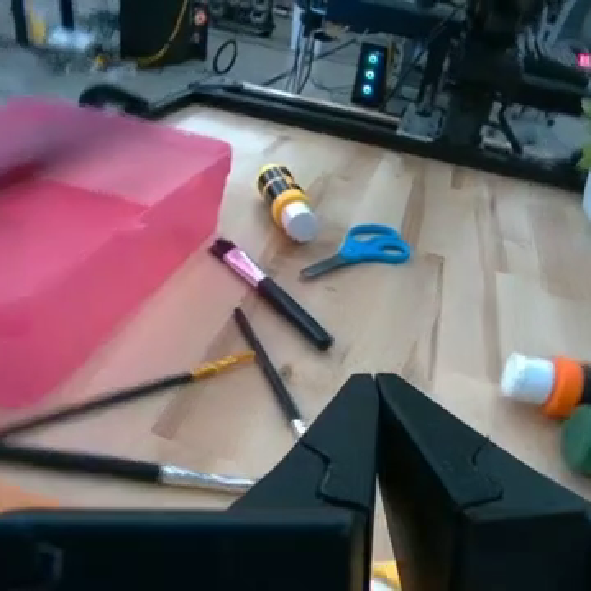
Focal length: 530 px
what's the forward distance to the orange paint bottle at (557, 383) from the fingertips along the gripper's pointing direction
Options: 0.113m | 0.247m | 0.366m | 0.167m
0.167m
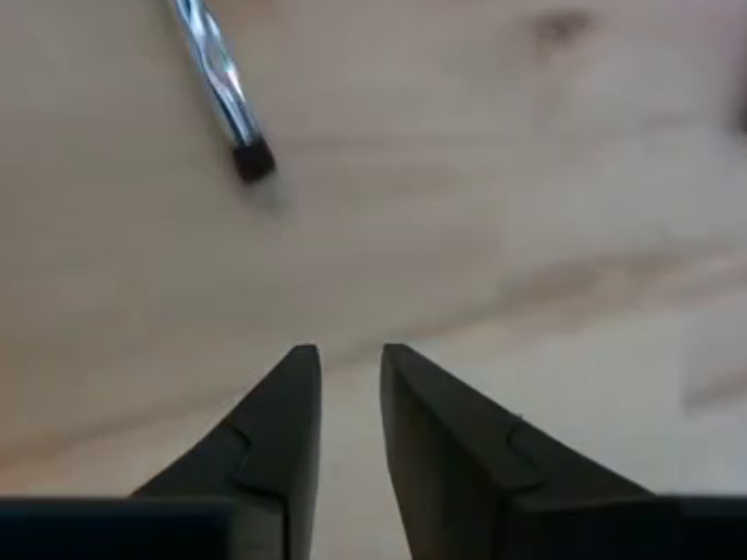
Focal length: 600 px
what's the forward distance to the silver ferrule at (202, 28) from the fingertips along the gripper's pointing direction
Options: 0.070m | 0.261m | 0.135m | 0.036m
0.036m
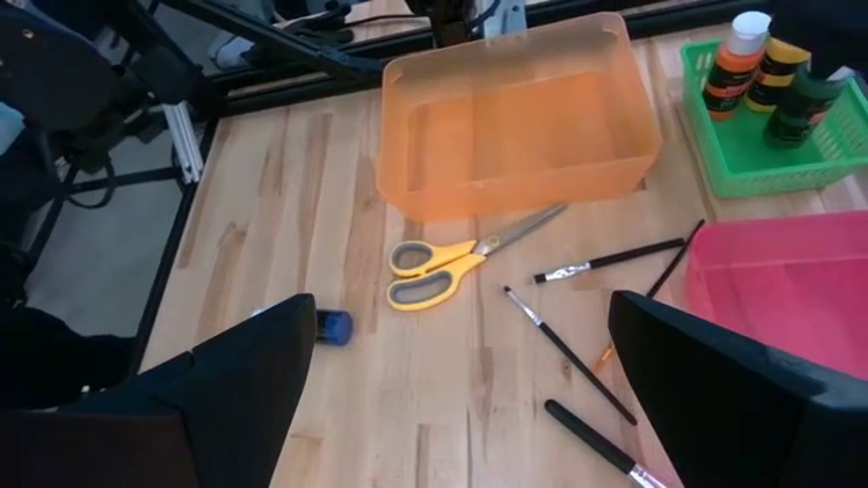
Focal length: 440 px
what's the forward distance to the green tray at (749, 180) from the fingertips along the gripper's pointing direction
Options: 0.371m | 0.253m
0.253m
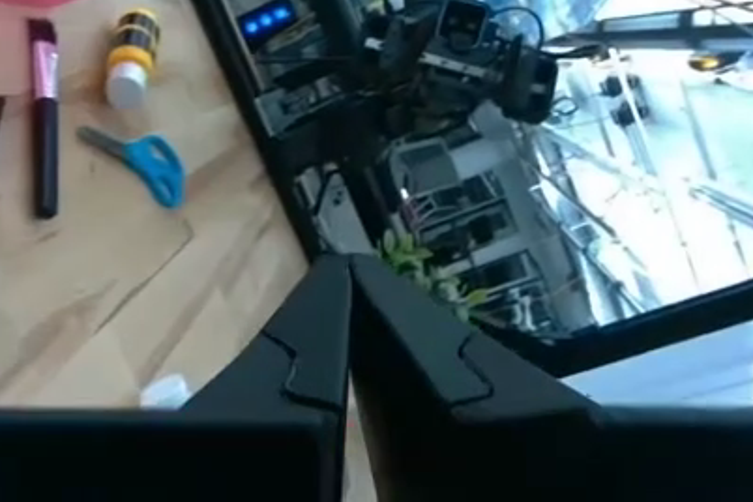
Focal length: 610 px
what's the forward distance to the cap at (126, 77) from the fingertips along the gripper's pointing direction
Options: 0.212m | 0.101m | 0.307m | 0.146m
0.307m
